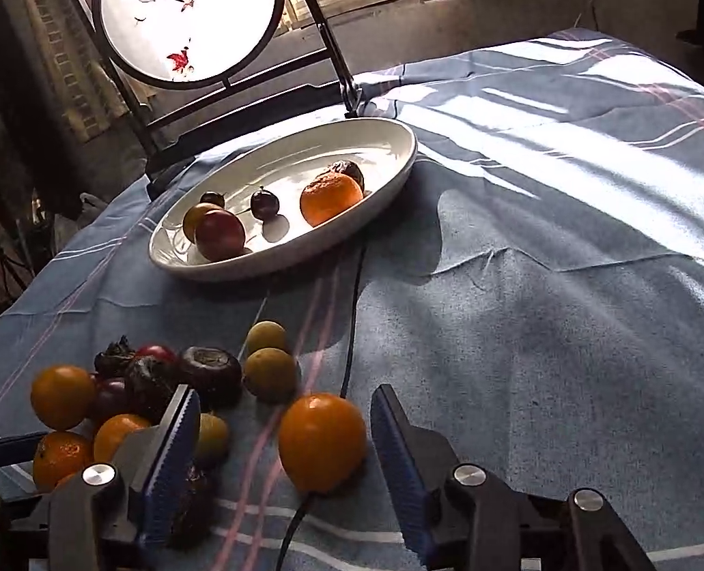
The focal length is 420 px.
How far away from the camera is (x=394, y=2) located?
102.4 cm

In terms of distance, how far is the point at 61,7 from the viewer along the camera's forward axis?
94.9cm

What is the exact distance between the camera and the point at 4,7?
3.377 ft

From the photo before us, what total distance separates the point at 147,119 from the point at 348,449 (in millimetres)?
679

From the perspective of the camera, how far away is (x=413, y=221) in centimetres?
28.1

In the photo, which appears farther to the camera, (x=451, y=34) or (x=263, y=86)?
(x=263, y=86)

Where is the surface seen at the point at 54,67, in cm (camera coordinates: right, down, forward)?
(-94.5, -74.0, 98.9)

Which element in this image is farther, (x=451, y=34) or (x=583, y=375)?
(x=451, y=34)

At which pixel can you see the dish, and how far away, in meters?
(285, 152), 0.459 meters

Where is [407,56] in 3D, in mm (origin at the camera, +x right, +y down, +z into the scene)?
(187, -682, 1123)

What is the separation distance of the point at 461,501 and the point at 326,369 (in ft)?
0.472

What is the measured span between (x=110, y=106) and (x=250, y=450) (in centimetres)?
135.5

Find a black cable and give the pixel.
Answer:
(286, 541)

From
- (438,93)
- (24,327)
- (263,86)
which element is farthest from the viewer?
(263,86)

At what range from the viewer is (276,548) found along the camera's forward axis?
0.134 metres

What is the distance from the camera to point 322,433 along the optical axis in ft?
0.478

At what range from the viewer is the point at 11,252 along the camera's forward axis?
5.462ft

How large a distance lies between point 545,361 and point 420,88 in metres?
0.529

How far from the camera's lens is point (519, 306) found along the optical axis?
19.1 cm
